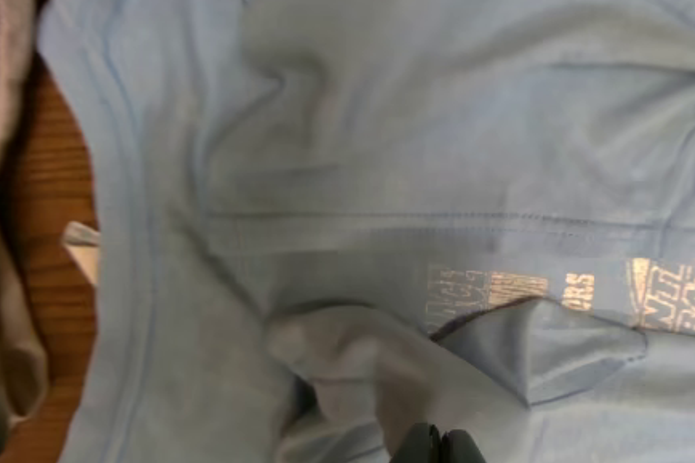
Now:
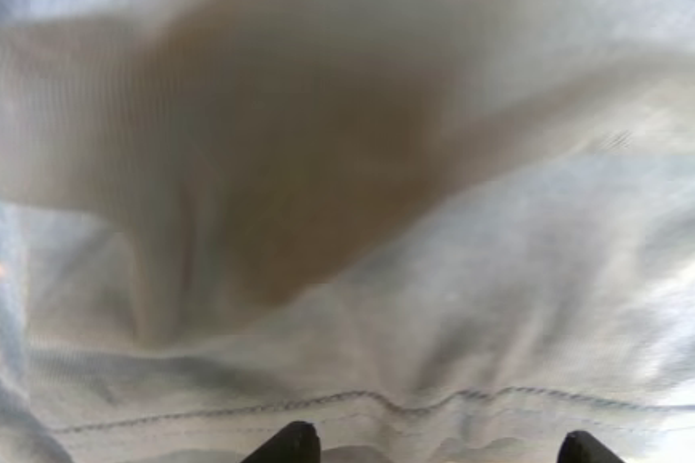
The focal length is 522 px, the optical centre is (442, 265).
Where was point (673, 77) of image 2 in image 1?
[608, 29]
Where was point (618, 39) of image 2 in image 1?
[578, 6]
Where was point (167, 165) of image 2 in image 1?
[317, 62]
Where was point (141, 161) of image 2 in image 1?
[302, 58]
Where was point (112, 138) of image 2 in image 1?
[287, 43]
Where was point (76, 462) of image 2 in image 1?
[221, 265]
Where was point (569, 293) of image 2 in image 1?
[549, 156]
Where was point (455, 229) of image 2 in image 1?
[484, 111]
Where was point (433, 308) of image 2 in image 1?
[468, 161]
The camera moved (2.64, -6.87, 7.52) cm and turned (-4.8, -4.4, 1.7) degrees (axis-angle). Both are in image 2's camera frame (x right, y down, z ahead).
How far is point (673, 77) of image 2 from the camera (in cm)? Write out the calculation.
Same point in image 1: (608, 29)
Lens distortion: small
Corrected for the turn = (608, 29) rotated by (4.8, 4.4, -1.7) degrees = (654, -40)
Parallax in y = -40 - 77 = -117 px
Pixels from centre = -40 - 265 = -305 px
Depth = (focal length * move down - pixels from centre * move ahead) / parallax = (522 * (-6.87) - (-305) * 7.52) / (-117) = (-3586.14 - (-2293.6)) / (-117) = -1292.54 / (-117) = 11.0 cm
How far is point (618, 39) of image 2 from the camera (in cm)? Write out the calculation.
Same point in image 1: (578, 6)
Lens distortion: small
Corrected for the turn = (578, 6) rotated by (4.8, 4.4, -1.7) degrees = (620, -63)
Parallax in y = -63 - 39 = -102 px
Pixels from centre = -63 - 265 = -328 px
Depth = (focal length * move down - pixels from centre * move ahead) / parallax = (522 * (-6.87) - (-328) * 7.52) / (-102) = (-3586.14 - (-2466.56)) / (-102) = -1119.58 / (-102) = 11.0 cm
